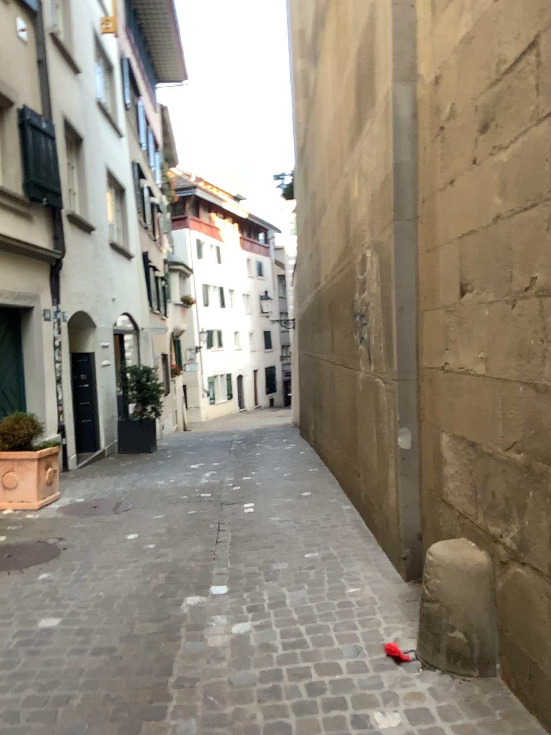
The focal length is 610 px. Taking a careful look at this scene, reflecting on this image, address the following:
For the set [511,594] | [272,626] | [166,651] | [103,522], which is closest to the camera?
[511,594]

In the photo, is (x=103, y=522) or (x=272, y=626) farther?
(x=103, y=522)

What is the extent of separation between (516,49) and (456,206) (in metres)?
0.70

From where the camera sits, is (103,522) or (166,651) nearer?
(166,651)

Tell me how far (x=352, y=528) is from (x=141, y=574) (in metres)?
1.61

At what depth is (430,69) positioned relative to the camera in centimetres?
305

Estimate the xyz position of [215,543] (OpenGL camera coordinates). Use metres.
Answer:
(-0.43, -1.32, -4.37)

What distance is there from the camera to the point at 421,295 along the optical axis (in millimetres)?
3199

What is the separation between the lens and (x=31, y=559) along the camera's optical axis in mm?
4105

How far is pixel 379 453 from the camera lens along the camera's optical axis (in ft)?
13.8

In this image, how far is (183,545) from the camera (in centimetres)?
431

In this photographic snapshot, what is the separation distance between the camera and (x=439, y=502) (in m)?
3.04

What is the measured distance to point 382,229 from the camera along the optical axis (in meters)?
3.92

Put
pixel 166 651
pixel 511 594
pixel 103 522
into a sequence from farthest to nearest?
pixel 103 522
pixel 166 651
pixel 511 594

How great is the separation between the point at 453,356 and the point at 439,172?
0.90 m

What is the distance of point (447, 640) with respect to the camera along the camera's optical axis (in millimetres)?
2457

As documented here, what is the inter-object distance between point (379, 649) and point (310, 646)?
0.31 meters

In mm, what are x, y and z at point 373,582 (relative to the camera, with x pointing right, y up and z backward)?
(551, -1245, -3373)

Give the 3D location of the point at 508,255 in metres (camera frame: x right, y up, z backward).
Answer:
(0.87, 0.39, -2.25)

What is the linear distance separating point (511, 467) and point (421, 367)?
1033 millimetres

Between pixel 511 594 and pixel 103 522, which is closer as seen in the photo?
pixel 511 594

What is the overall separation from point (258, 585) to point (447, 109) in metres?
2.70

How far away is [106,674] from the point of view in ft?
8.31
